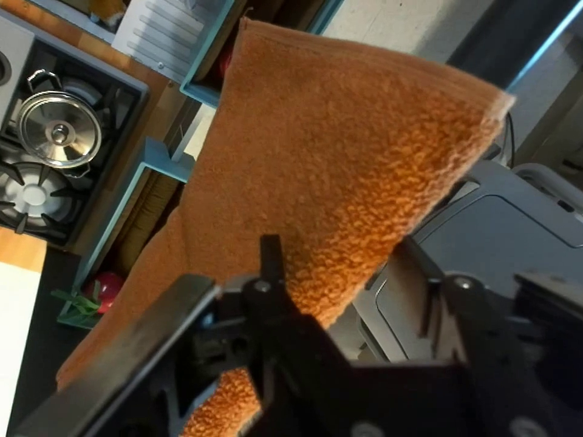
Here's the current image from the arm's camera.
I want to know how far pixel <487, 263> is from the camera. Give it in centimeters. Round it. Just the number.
83
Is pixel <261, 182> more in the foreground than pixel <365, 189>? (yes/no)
no
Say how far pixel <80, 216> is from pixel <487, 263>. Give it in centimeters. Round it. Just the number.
70
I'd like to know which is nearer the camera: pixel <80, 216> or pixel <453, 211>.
pixel <80, 216>
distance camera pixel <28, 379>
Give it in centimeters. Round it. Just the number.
49
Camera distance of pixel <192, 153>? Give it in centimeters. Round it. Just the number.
55
